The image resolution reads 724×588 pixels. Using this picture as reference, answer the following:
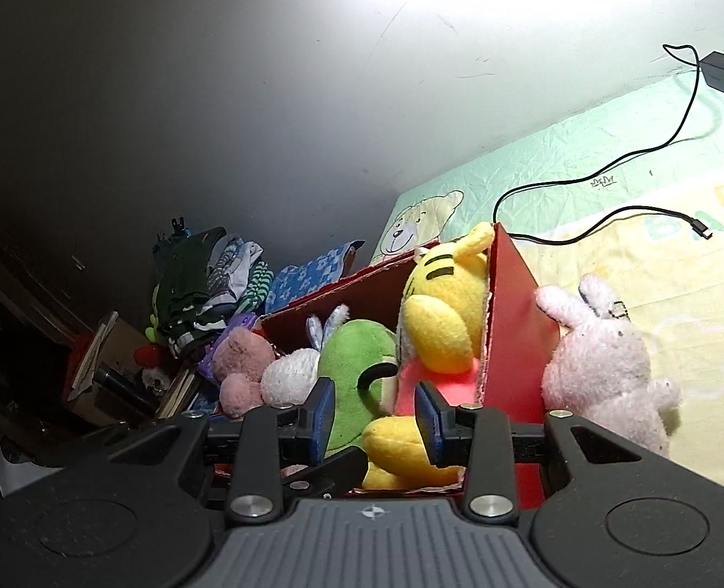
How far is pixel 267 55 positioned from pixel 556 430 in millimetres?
743

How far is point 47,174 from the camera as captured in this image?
1.118 meters

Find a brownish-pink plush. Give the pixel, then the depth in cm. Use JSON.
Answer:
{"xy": [241, 364], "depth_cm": 36.2}

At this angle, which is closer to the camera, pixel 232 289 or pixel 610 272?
pixel 610 272

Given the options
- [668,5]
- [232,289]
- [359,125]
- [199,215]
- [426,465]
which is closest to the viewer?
[426,465]

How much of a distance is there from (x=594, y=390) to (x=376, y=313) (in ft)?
0.699

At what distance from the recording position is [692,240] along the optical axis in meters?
0.275

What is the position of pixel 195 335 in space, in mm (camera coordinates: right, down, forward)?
(-358, 90, 826)

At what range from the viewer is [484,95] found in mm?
573

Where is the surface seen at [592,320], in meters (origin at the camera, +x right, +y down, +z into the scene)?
(0.151, 0.018, 0.238)

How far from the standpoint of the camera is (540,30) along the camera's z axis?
1.511 ft

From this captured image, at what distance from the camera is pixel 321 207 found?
0.872 metres

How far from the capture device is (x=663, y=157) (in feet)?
1.157

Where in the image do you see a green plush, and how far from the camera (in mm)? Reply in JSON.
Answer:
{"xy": [352, 370], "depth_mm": 295}

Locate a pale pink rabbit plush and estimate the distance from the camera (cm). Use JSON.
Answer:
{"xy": [604, 364], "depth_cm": 21.2}

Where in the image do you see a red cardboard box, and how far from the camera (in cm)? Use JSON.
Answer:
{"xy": [512, 327], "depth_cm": 24.1}

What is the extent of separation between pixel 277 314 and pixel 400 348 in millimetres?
207

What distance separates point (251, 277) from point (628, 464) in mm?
888

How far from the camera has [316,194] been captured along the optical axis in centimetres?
84.8

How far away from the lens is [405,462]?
17.9 centimetres

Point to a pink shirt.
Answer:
[440, 383]

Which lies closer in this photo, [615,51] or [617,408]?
[617,408]
